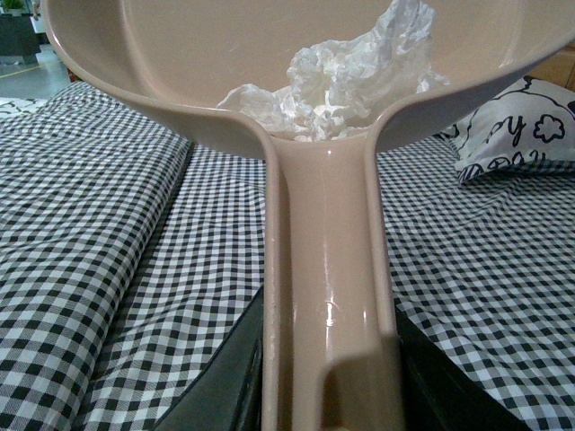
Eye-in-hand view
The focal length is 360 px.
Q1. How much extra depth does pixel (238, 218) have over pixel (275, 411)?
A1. Something like 0.617 m.

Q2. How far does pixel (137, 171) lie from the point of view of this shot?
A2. Somewhere near 0.672 m.

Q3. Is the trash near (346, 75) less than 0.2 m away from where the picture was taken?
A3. yep

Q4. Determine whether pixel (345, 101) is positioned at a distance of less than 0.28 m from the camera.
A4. yep

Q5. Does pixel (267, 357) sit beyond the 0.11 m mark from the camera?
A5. nope

